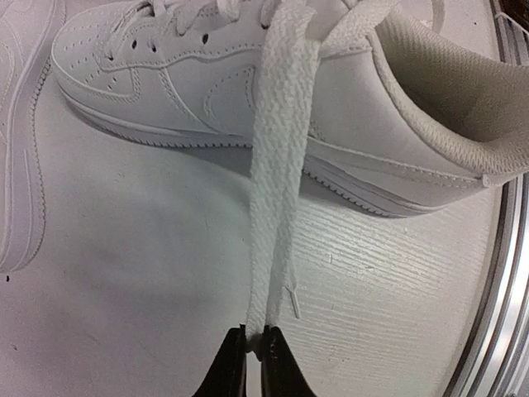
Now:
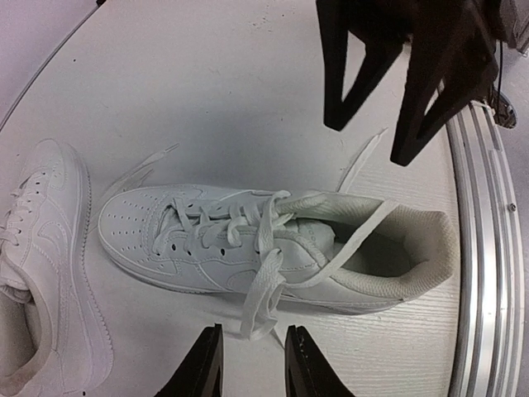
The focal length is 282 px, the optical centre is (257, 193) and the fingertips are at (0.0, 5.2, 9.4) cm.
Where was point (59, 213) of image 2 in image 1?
[12, 35]
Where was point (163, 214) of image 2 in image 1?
[134, 12]
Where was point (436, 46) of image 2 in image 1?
out of view
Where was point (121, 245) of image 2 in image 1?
[71, 60]
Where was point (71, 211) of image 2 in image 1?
[30, 38]
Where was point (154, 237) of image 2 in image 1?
[110, 34]
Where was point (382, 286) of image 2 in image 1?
[458, 144]
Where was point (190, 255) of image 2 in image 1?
[155, 52]
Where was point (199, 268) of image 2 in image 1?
[165, 76]
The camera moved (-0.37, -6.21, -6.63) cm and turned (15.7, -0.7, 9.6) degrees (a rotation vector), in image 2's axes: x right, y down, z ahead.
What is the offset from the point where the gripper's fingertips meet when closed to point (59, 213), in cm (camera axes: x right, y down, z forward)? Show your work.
In image 1: (12, 35)
Lens distortion: too large to triangulate
Depth by eye: about 21.7 cm
Right of the camera: about -18.4 cm
Down from the camera: about 1.9 cm
From the fingertips = (right, down, depth) - fingertips = (-18.4, 1.9, 21.7) - (0.0, 5.2, 9.4) = (-18.4, -3.3, 12.3) cm
Between the fingers? no
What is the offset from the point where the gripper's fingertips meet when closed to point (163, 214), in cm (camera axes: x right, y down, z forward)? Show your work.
In image 1: (134, 12)
Lens distortion: too large to triangulate
Depth by eye: about 20.0 cm
Right of the camera: about -7.0 cm
Down from the camera: about 1.6 cm
From the fingertips = (right, down, depth) - fingertips = (-7.0, 1.6, 20.0) - (0.0, 5.2, 9.4) = (-7.0, -3.6, 10.6) cm
Between the fingers? no
